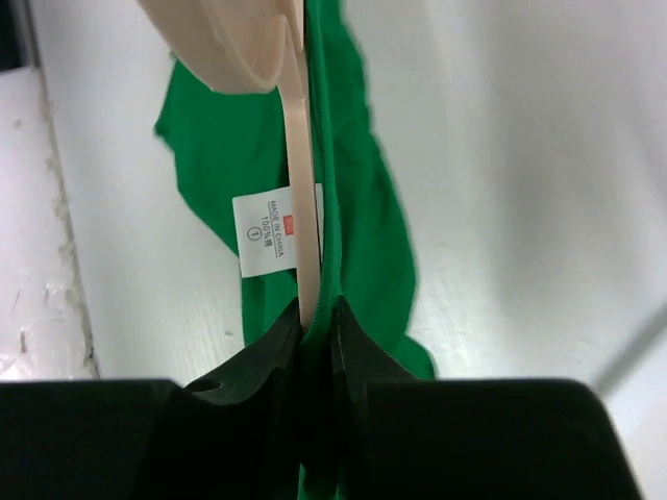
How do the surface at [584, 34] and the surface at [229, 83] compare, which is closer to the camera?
surface at [229, 83]

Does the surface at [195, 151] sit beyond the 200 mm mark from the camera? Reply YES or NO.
YES

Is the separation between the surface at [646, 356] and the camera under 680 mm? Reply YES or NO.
YES

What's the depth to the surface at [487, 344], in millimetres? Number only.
343

